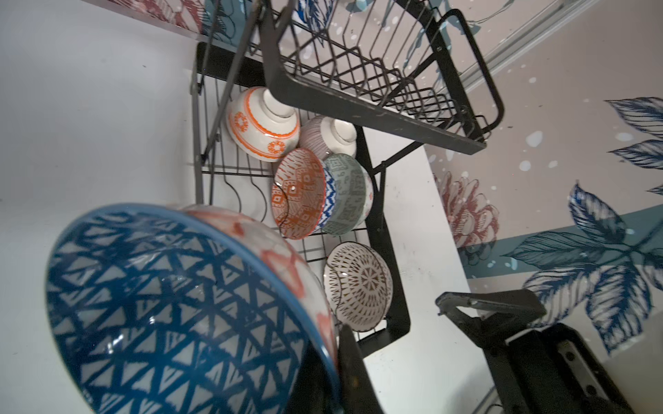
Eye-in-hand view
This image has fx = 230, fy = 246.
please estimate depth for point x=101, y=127 27.3 centimeters
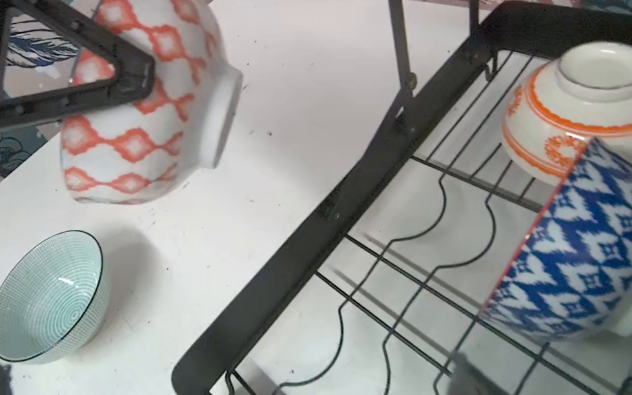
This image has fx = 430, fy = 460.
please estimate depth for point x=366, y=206 36.9 centimeters
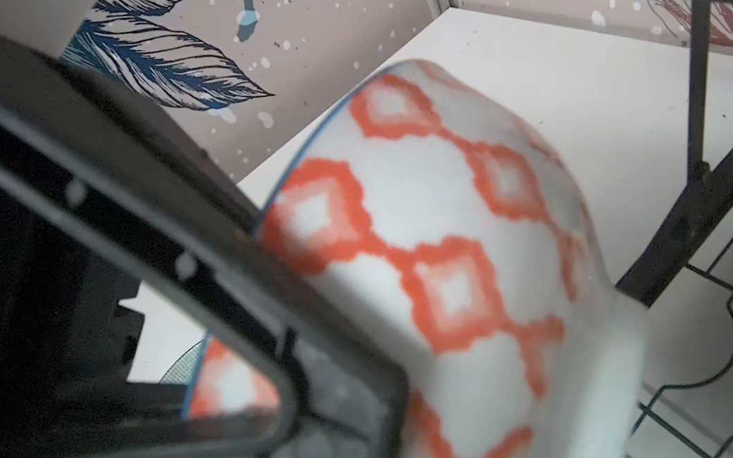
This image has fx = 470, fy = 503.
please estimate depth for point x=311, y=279 6.8 centimeters
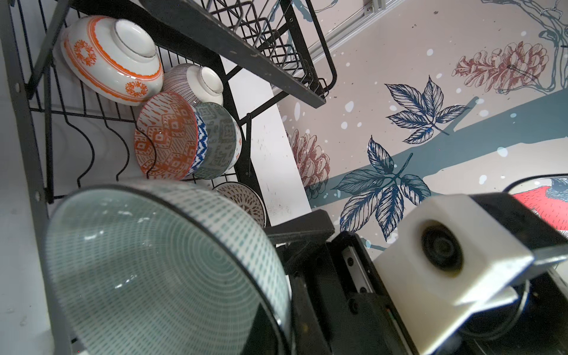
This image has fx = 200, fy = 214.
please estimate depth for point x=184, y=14 10.3 centimeters
